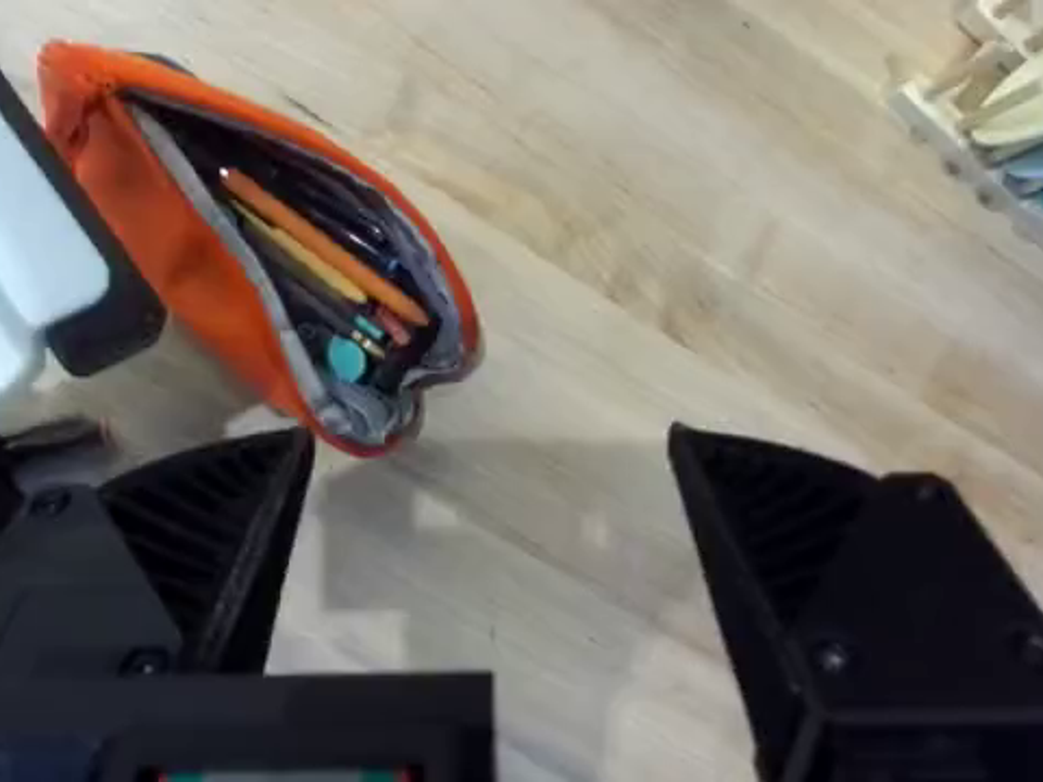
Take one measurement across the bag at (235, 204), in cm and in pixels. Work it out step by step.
Physical span ≈ 20.5 cm
Endpoints: (67, 43), (423, 385)
Apparent span = √((423 − 67)² + (385 − 43)²) = 494 px
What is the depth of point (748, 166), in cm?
44.1
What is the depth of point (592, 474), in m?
0.418
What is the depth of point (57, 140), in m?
0.341
